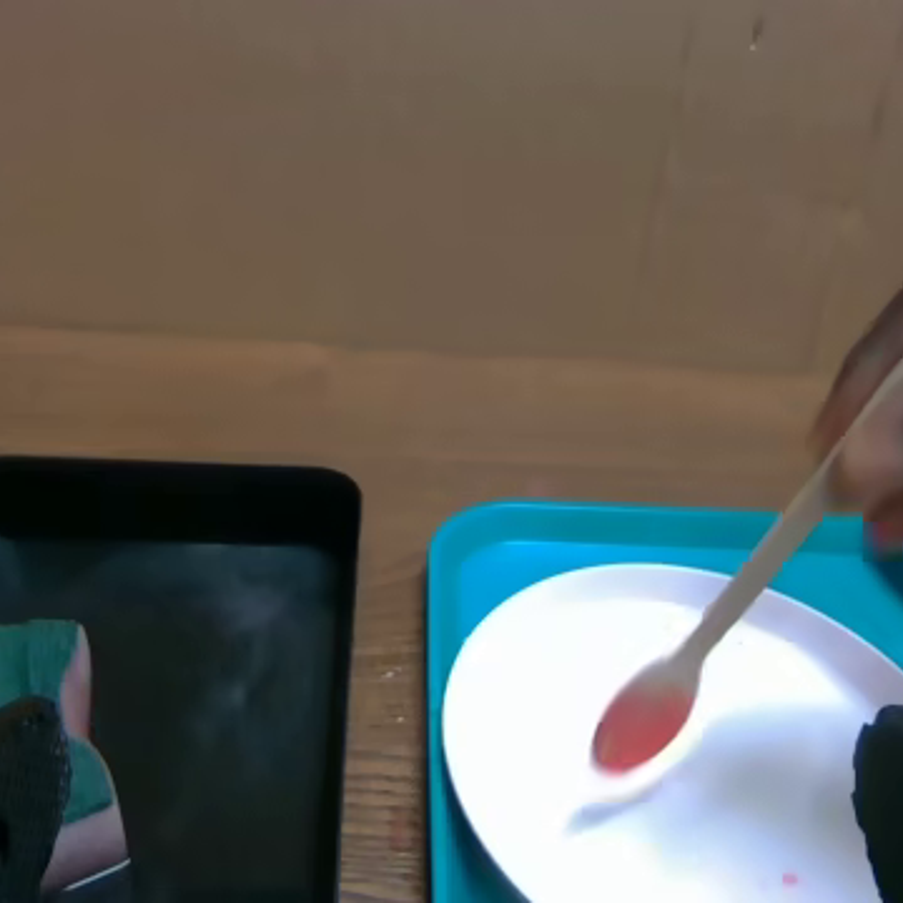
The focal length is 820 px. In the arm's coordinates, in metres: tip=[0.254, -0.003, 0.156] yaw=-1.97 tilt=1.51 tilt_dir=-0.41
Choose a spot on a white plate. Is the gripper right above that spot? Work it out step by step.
White plate: pixel (726, 826)
Going straight down, the gripper lands: below the image
Error right in the image ≈ 0.104 m
Error up in the image ≈ 0.109 m
Image right, in the arm's axes = (cos(yaw), sin(yaw)) = (cos(-1.97), sin(-1.97)) = (-0.389, -0.921)
Image up, in the arm's axes = (-sin(yaw), cos(yaw)) = (0.921, -0.389)
Move = error right × image right + error up × image up = 0.104 × (-0.389, -0.921) + 0.109 × (0.921, -0.389) = (0.060, -0.138) m
Goal = tip + move = (0.254, -0.003) + (0.060, -0.138) = (0.314, -0.141) m
Length of the move = √(0.060² + (-0.138)²) = 0.150 m
Lined up (within 0.02 m)? 0.150 ≥ 0.02, so no
